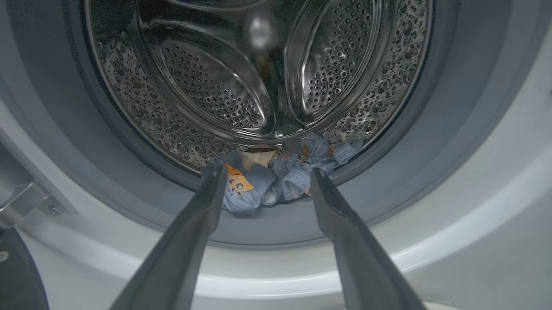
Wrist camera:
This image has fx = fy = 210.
Q1. What's the camera depth reading for the spot at pixel column 43, row 203?
A1. Depth: 0.220 metres.

Q2. For this image, determine the depth of the spot at pixel column 138, row 169.
A2. Roughly 0.253 metres.

Q3. How far apart are the spot at pixel column 116, row 144 and the spot at pixel column 43, row 203 in real space, point to point?
A3. 0.102 metres or so.

